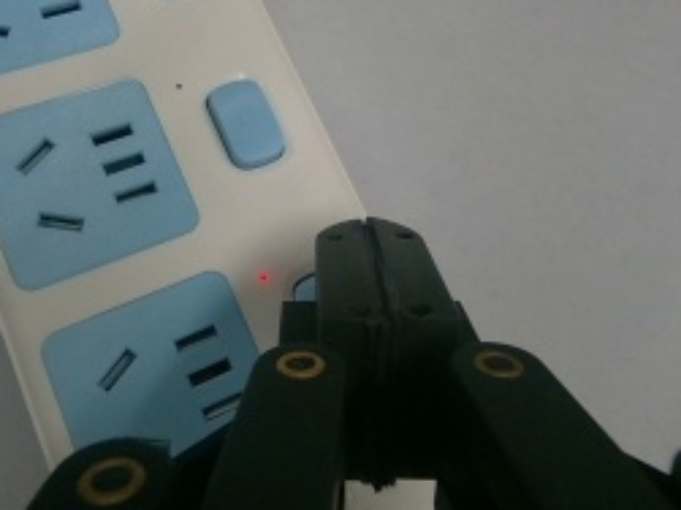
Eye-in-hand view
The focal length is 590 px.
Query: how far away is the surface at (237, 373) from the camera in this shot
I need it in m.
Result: Roughly 0.107 m from the viewpoint.
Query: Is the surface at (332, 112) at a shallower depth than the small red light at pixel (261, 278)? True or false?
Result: False.
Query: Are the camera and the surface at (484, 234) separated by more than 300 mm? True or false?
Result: False.
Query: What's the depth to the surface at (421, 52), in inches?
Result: I'd say 6.6 in.
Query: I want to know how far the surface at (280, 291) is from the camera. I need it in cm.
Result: Roughly 11.3 cm.
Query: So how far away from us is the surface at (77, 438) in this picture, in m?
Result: It's 0.098 m away.
